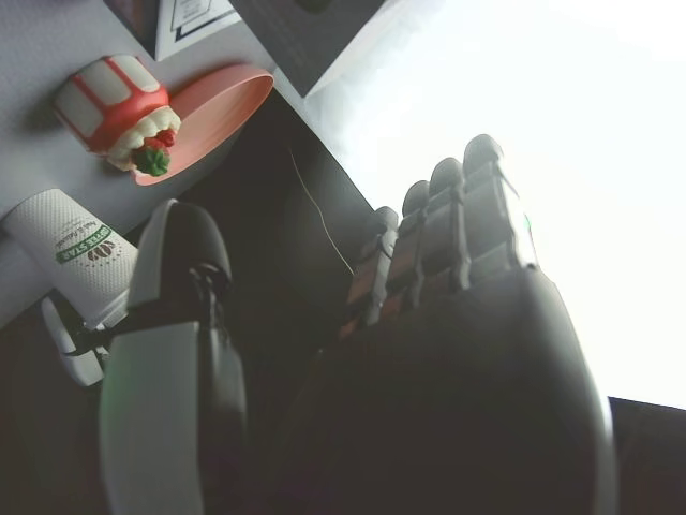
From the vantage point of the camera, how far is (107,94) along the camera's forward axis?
0.645 ft

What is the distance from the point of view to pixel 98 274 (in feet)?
0.986

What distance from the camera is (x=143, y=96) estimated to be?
0.208m

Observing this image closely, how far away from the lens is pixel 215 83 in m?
0.307

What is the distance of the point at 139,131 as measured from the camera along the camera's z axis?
211 millimetres
